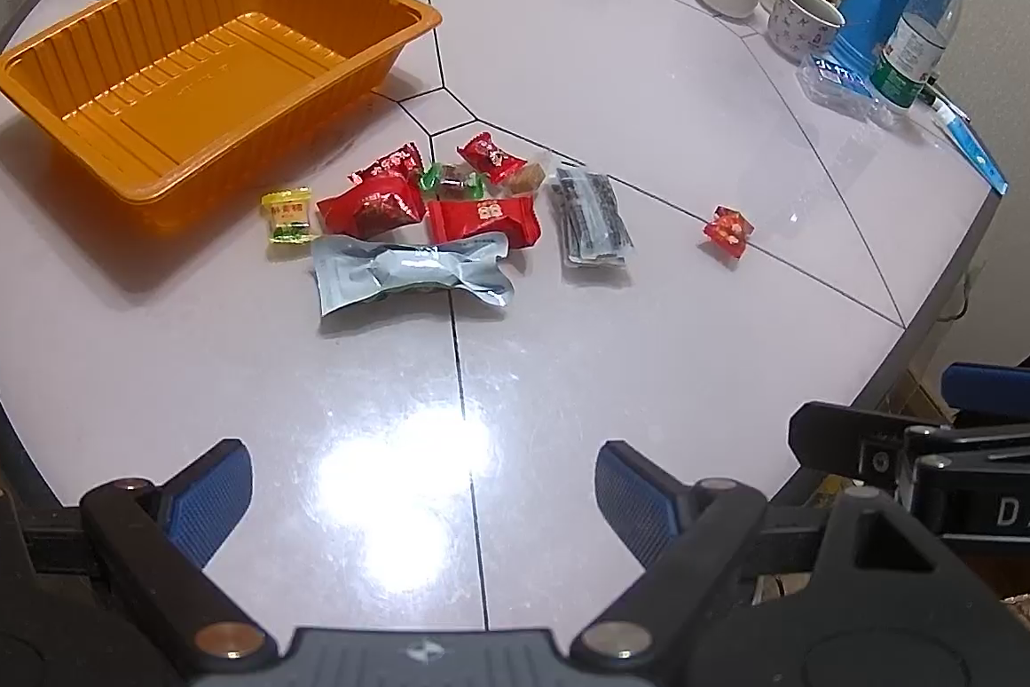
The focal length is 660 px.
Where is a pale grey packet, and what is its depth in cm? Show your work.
Pixel: (354, 270)
Endpoints: (316, 276), (498, 266)
Apparent size = √((498 − 316)² + (276 − 266)²) = 182 px
Physical size ≈ 10.6 cm
Distance from the camera = focal length × physical size / apparent size = 660 × 10.6 / 182 = 38.4 cm
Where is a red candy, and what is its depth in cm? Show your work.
Pixel: (448, 217)
Endpoints: (428, 226), (538, 222)
Apparent size = √((538 − 428)² + (226 − 222)²) = 110 px
Physical size ≈ 6.9 cm
Distance from the camera = focal length × physical size / apparent size = 660 × 6.9 / 110 = 41.4 cm
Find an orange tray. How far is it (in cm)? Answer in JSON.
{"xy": [182, 85], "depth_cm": 48.1}
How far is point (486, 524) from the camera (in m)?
0.32
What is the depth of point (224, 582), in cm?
28.5
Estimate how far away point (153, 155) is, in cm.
43.4
